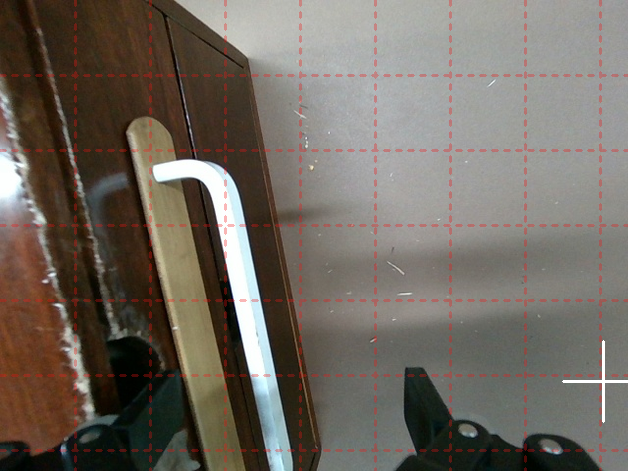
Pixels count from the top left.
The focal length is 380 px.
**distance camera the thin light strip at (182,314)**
15.9 cm

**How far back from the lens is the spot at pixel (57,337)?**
11.7 cm

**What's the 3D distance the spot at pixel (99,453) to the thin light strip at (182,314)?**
6.5 cm

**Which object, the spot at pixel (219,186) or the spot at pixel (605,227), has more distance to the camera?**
The spot at pixel (605,227)

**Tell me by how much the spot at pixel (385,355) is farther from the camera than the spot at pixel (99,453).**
21.5 cm

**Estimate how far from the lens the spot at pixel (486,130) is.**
27.0 cm

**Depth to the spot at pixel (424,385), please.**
13.3 cm

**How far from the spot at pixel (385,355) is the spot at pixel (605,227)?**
18.7 cm

